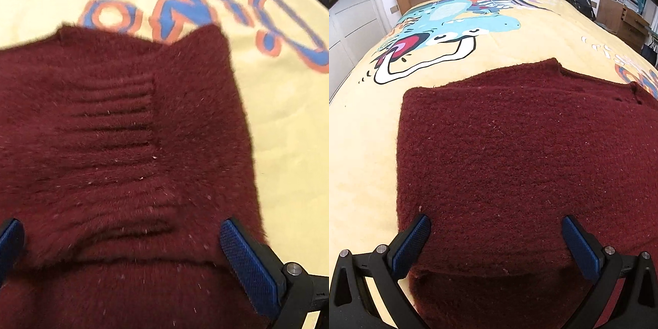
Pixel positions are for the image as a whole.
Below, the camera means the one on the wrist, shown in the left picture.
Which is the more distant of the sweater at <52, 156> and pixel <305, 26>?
pixel <305, 26>
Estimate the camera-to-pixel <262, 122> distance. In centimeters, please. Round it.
19
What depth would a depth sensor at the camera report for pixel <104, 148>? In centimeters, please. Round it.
14
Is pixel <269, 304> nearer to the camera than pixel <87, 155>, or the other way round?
pixel <269, 304>
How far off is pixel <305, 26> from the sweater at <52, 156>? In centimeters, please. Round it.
41
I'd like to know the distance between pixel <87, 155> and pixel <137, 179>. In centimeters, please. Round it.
3
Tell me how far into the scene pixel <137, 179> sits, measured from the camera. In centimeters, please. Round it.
14
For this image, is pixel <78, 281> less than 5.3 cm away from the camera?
no
